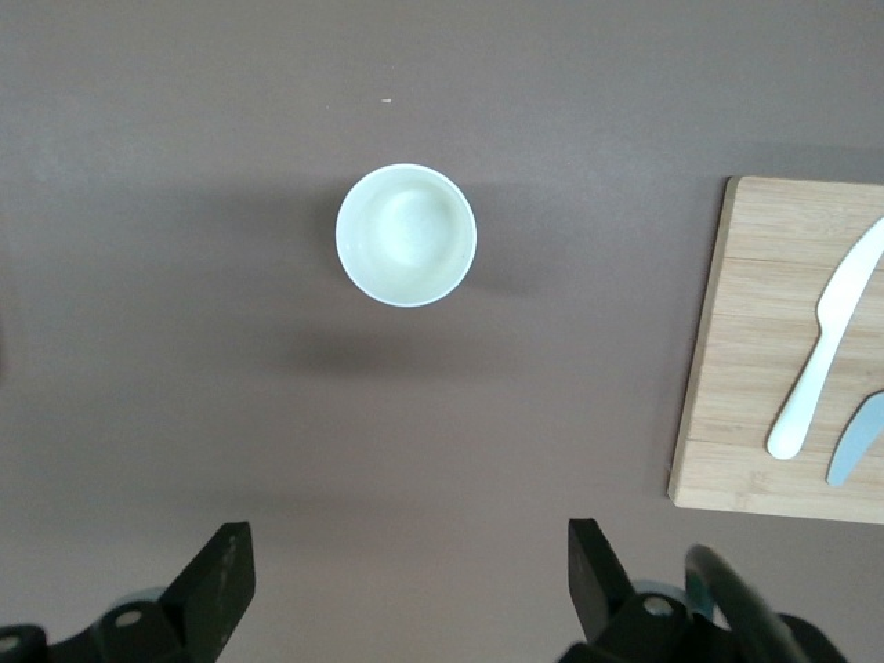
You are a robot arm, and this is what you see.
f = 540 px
| the wooden cutting board located at (772, 347) horizontal side vs hand | right |
| claw alignment to the white knife located at (829, 339) | right: 271 mm, up: 33 mm |
| the wooden cutting board located at (772, 347) distance to camera | 361 mm |
| depth reading for the white knife located at (829, 339) | 356 mm |
